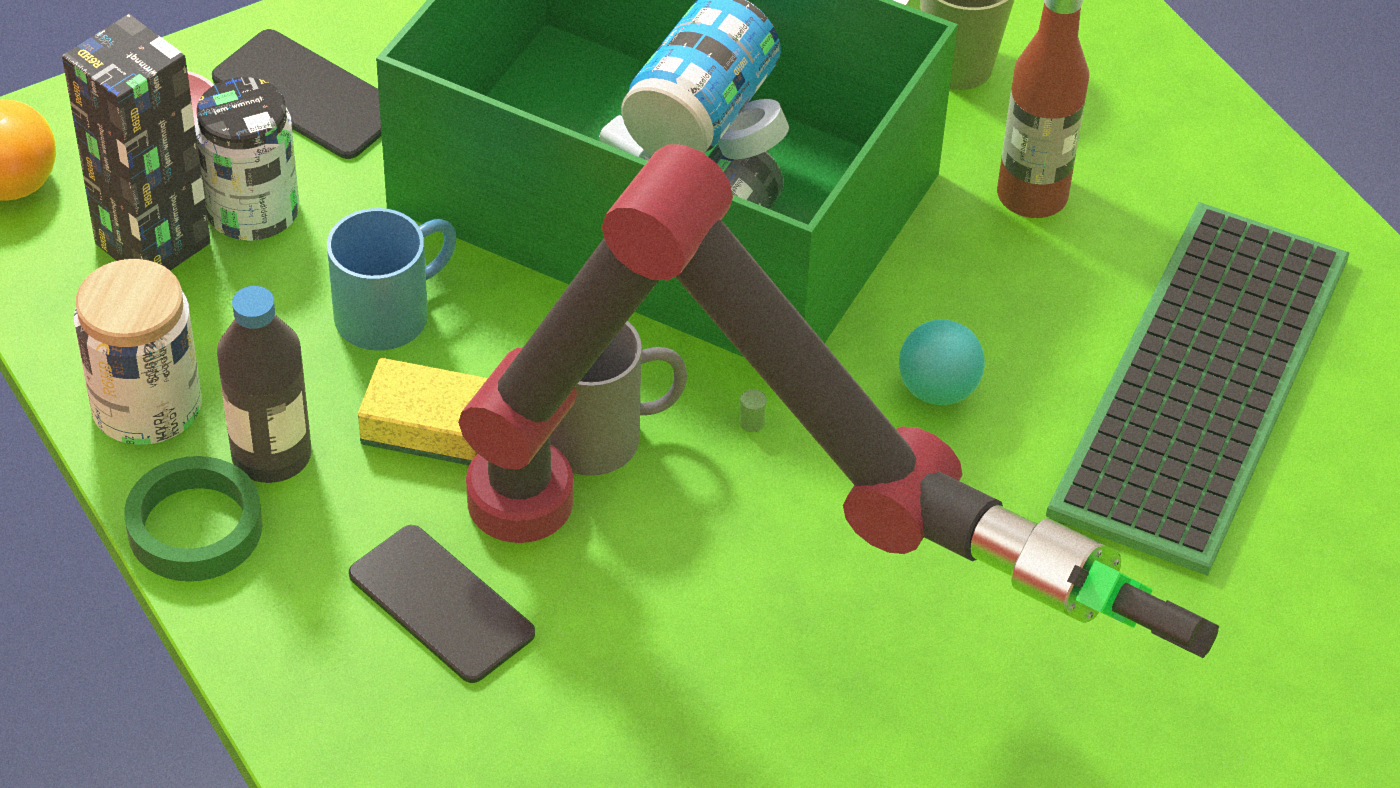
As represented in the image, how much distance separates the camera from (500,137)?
2402 millimetres

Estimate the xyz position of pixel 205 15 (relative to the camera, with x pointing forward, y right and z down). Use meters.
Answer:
(3.965, -0.635, -0.486)

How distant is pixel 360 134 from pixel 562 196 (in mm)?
250

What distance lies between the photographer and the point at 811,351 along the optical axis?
6.805ft

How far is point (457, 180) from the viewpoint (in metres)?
2.466

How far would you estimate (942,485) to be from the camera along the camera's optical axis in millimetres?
2137

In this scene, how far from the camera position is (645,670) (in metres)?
2.247

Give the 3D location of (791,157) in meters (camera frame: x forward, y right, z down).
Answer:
(2.586, 0.077, -0.198)

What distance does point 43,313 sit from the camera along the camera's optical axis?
245.4 centimetres

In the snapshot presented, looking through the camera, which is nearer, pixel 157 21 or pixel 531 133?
pixel 531 133

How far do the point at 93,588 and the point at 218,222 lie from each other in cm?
97.9

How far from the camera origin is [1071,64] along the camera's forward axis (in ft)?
7.993

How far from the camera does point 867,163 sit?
7.771 feet

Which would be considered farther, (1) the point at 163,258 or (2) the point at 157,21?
(2) the point at 157,21

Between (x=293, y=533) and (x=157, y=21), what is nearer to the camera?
(x=293, y=533)

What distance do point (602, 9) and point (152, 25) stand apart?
1.461m

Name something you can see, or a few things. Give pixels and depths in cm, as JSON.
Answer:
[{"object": "keyboard", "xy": [1199, 388], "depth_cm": 241.7}]

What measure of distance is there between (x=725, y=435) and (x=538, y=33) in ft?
1.552
